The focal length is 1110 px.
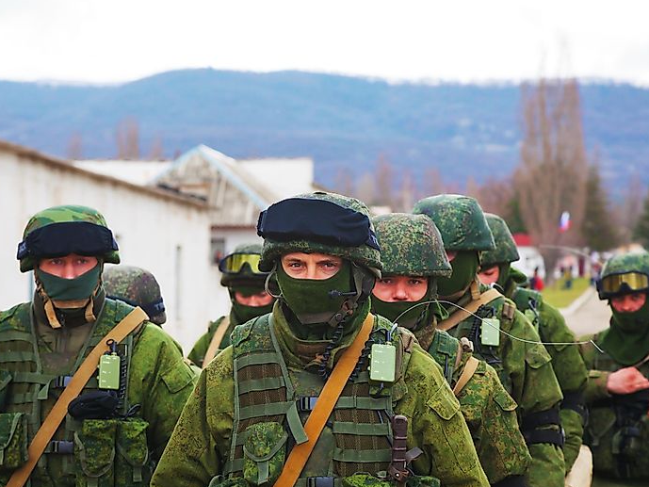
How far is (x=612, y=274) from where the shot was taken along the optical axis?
7.88 m

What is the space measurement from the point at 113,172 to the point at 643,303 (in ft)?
116

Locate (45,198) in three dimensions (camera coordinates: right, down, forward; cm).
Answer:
(-471, -76, 1873)

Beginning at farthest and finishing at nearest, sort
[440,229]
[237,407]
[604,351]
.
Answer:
[604,351] > [440,229] > [237,407]

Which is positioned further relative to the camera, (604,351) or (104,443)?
(604,351)

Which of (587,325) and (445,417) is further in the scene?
(587,325)

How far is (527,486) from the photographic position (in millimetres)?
4988

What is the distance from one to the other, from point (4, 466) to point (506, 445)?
2113mm

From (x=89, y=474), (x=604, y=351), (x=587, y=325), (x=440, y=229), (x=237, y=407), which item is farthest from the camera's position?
(x=587, y=325)

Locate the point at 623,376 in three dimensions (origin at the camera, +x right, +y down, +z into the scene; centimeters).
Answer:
(203, 90, 758)

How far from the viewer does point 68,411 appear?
478 cm

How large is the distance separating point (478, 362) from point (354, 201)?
1261 millimetres

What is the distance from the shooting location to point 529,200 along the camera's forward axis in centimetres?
6714

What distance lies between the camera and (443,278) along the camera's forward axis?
18.0ft

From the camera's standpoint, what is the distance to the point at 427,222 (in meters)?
5.24

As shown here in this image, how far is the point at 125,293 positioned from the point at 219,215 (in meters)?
36.9

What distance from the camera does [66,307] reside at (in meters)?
4.93

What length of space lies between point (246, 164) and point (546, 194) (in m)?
24.3

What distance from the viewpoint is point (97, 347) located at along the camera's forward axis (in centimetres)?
492

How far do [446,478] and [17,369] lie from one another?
2.16 meters

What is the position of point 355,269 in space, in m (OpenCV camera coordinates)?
(0.10, 0.09, 3.65)

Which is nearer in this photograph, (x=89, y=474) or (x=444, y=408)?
(x=444, y=408)

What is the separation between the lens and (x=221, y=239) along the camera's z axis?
4309 cm
